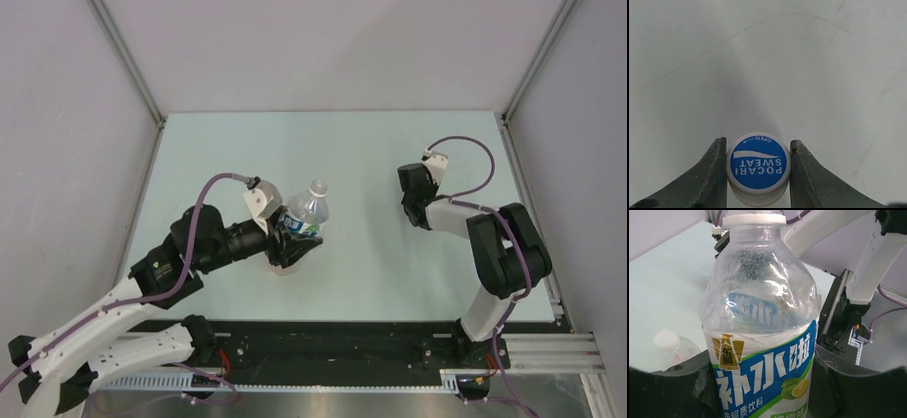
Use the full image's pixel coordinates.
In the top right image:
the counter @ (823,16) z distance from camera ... 187 millimeters.
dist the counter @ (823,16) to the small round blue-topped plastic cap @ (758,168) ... 106 millimeters.
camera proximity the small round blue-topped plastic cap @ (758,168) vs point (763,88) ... The small round blue-topped plastic cap @ (758,168).
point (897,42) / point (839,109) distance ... 53 millimeters.
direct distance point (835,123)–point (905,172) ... 49 millimeters.
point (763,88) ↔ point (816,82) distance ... 31 millimeters.
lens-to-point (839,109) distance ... 182 millimeters.
